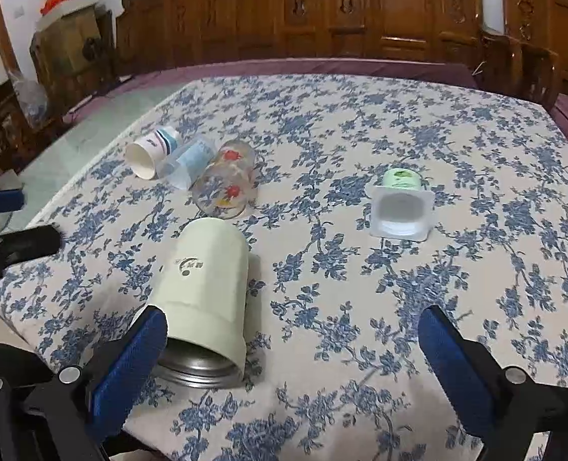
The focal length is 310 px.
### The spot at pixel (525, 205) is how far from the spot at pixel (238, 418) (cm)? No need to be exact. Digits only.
41

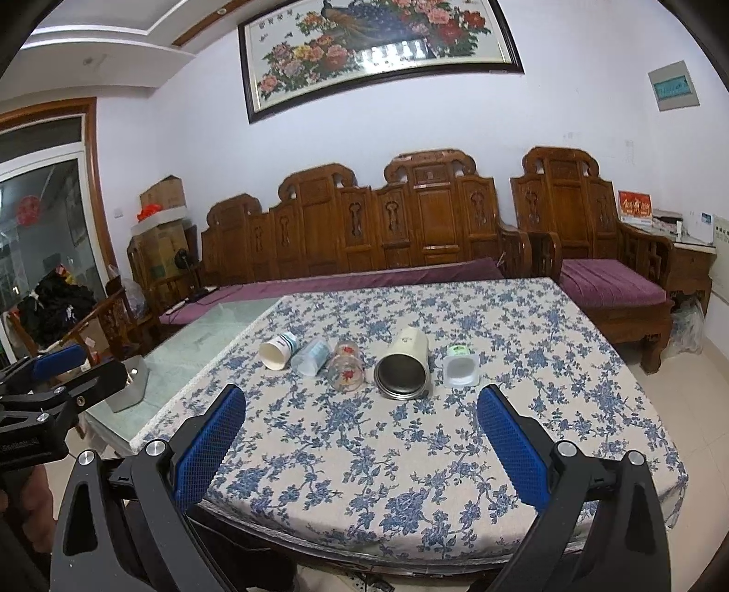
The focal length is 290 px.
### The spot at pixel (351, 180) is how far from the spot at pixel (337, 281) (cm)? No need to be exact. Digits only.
62

